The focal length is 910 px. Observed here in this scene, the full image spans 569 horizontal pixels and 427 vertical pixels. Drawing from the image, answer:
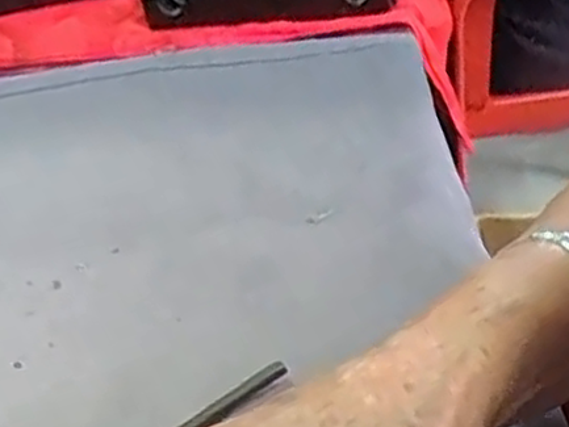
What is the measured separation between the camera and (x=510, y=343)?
23.8cm

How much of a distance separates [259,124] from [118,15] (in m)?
0.269

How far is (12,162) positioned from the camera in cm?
59.5

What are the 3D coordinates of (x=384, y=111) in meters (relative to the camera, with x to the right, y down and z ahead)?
(0.064, -0.066, 0.583)

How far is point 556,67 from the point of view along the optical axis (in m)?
1.015

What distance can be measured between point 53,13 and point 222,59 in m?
0.210

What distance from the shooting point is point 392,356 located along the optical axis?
0.230 m

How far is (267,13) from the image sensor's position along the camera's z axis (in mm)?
745

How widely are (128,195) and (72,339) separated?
0.442 ft

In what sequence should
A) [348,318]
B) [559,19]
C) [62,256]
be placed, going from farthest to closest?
[559,19]
[62,256]
[348,318]

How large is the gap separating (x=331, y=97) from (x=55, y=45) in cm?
25.7

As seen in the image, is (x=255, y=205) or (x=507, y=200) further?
(x=507, y=200)

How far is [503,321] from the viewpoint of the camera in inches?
9.45

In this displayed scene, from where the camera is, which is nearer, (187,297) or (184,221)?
(187,297)

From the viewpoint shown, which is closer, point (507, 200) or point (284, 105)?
point (284, 105)

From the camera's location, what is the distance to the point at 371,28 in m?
0.701

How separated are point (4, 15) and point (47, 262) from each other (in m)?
0.424

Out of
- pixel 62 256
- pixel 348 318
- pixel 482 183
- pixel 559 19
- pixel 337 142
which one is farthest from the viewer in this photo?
pixel 482 183

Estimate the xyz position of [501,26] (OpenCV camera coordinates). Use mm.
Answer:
(229, -198, 949)

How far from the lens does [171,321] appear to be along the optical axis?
42.0cm

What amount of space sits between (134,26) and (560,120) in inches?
21.79

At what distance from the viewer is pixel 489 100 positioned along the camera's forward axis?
0.999 metres

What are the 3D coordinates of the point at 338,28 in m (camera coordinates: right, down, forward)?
(0.042, -0.141, 0.701)
